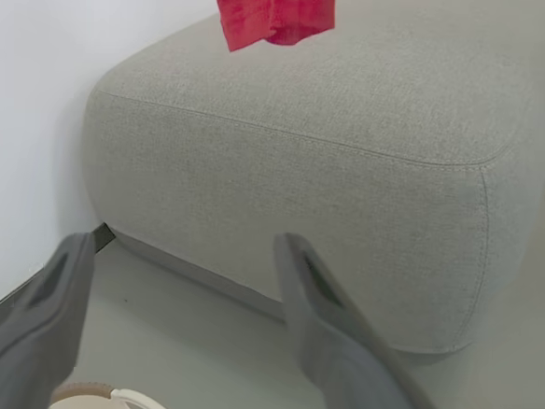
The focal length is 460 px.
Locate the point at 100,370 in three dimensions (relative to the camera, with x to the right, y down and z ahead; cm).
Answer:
(-23.3, 22.8, 60.4)

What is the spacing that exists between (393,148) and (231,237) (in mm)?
207

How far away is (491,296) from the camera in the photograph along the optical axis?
469mm

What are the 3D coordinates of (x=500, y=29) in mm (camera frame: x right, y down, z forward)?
(277, -215, 601)

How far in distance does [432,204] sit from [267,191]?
15.4cm

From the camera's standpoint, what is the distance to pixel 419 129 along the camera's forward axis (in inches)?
17.21

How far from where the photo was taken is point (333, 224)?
46.1 cm

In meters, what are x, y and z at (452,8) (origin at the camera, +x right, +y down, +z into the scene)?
(0.242, -0.267, 0.657)

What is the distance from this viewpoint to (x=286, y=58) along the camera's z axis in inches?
21.07

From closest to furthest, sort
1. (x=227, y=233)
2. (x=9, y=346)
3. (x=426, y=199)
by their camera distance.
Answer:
(x=9, y=346), (x=426, y=199), (x=227, y=233)

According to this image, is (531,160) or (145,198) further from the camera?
(145,198)

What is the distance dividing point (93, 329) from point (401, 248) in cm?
46.0

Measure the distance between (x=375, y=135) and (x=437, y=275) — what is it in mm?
137

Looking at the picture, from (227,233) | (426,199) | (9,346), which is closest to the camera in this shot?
(9,346)

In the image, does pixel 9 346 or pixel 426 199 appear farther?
pixel 426 199

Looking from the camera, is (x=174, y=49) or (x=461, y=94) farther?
(x=174, y=49)

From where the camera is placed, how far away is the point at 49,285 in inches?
3.16

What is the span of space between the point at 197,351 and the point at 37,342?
0.60 meters

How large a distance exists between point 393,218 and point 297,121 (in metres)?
0.13

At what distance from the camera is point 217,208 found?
525 mm

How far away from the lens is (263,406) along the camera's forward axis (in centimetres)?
57.6

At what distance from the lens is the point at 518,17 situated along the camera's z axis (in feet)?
2.11

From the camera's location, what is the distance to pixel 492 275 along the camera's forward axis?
45.1cm
